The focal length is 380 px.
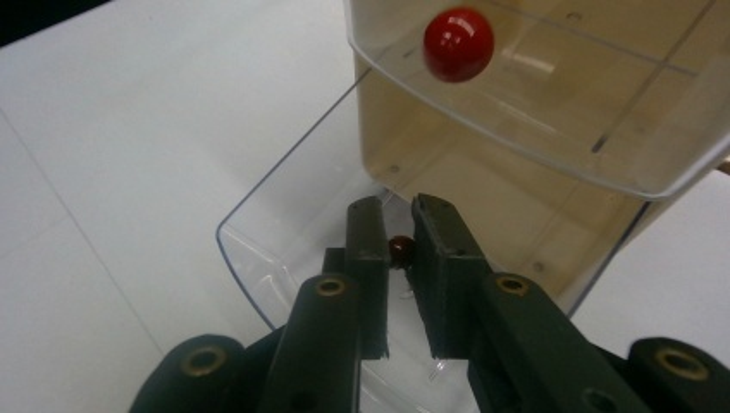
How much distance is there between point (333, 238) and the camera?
0.219 meters

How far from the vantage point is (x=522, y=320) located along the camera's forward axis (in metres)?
0.061

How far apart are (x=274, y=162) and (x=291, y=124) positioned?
37 mm

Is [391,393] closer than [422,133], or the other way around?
[391,393]

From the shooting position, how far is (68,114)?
296 millimetres

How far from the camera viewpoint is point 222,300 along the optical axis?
0.202 meters

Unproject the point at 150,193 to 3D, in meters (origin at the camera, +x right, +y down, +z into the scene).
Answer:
(-0.141, -0.008, 0.247)

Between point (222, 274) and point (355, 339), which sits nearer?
point (355, 339)

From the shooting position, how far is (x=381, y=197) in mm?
231

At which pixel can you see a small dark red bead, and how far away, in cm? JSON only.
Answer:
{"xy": [398, 252], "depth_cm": 10.3}

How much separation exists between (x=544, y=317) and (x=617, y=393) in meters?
0.016

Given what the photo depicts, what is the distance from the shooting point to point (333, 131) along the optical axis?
0.265m

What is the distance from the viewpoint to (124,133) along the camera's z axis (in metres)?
0.280

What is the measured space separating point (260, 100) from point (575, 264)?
242 millimetres

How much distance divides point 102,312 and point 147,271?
3.0 cm

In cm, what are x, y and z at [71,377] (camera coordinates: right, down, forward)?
(-14.5, 8.5, 18.4)

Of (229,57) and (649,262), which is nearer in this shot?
(649,262)

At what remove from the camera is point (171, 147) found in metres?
0.270
